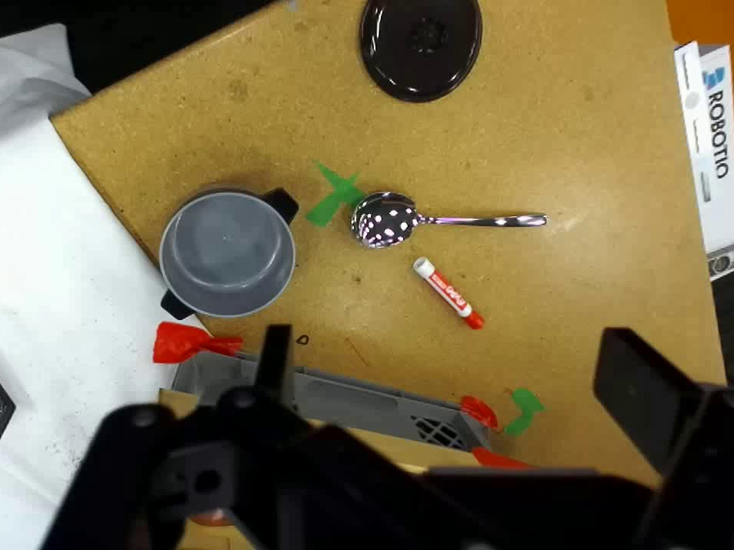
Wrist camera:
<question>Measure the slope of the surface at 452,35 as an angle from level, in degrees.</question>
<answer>Roughly 7 degrees.</answer>
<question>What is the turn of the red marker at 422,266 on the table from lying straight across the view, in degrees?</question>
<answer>Roughly 47 degrees.</answer>
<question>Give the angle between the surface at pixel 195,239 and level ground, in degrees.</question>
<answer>Roughly 6 degrees.</answer>
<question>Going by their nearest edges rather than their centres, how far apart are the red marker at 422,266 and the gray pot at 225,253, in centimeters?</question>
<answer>Roughly 14.5 centimeters.</answer>
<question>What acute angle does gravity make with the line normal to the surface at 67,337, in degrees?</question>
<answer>Roughly 2 degrees.</answer>
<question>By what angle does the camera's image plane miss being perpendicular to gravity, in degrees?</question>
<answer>Roughly 26 degrees.</answer>
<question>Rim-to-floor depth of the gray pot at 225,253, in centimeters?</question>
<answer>Roughly 5.6 centimeters.</answer>
